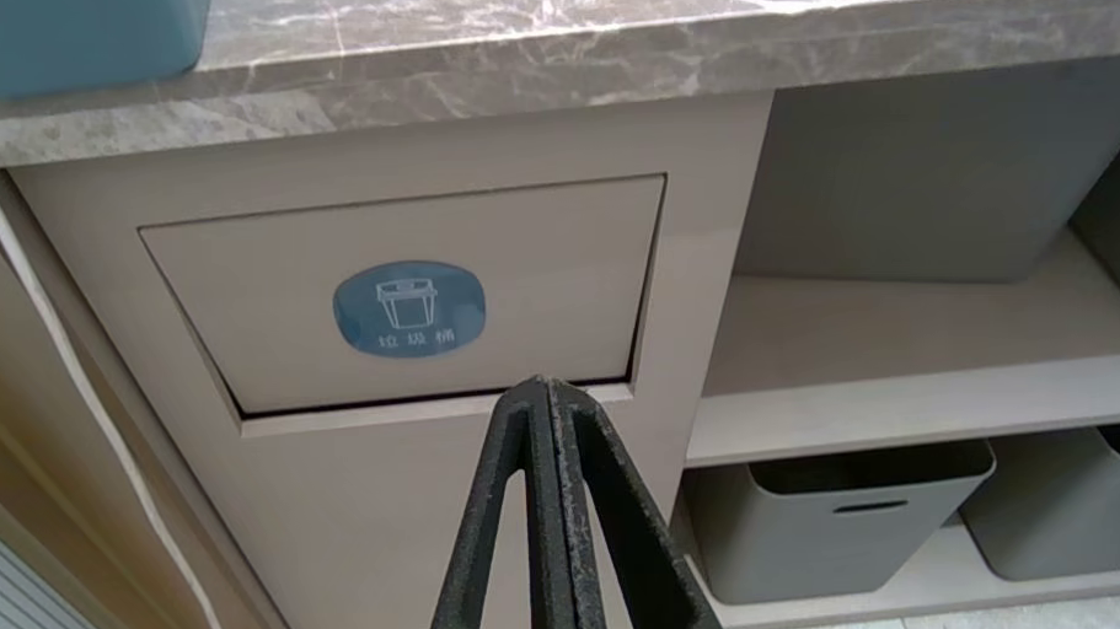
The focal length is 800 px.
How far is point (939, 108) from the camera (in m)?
0.658
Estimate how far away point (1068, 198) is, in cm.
72.3
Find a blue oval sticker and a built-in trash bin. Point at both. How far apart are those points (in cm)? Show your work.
Blue oval sticker: at (408, 305), depth ≈ 53.4 cm
Built-in trash bin: at (813, 522), depth ≈ 87.5 cm
Gap across the image ≈ 45.3 cm
Depth gap = 87.5 - 53.4 = 34.1 cm
Total distance = √(gap across the image² + depth gap²) = √(45.3² + 34.1²) = 56.7 cm
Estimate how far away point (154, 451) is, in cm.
58.6
